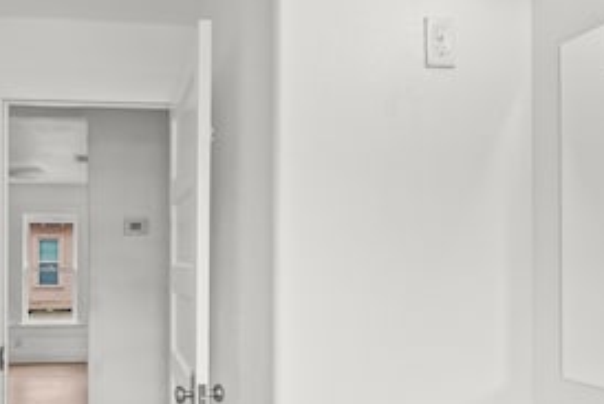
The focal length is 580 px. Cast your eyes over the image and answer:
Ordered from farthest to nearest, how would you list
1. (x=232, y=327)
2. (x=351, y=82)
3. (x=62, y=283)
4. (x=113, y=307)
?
1. (x=62, y=283)
2. (x=113, y=307)
3. (x=232, y=327)
4. (x=351, y=82)

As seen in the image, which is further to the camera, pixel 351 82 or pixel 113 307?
pixel 113 307

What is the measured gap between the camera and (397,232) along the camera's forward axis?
4.86 ft

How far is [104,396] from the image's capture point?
3.36m

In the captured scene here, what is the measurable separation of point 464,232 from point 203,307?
2.26 ft

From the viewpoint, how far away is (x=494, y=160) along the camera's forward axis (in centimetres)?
159

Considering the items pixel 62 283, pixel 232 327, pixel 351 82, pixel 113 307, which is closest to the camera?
pixel 351 82

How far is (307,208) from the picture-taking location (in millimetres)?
1399

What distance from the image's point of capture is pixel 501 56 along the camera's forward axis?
1624mm

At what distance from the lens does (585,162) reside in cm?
149

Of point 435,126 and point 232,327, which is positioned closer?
point 435,126

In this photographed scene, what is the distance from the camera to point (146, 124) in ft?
12.2

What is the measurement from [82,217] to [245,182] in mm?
5942

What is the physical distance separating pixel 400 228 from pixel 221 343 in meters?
0.81

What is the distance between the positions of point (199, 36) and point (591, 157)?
38.8 inches

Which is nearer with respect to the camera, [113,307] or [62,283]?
[113,307]

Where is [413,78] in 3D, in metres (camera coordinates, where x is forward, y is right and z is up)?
(1.53, 0.24, 0.29)

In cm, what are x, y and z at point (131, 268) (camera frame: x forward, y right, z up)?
(357, -111, -43)

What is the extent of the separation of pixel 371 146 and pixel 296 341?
19.3 inches

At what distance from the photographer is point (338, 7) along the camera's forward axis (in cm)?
147

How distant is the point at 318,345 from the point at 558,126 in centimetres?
75

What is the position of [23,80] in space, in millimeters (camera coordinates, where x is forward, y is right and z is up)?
(2370, -1225, 545)

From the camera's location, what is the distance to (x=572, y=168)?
1521mm
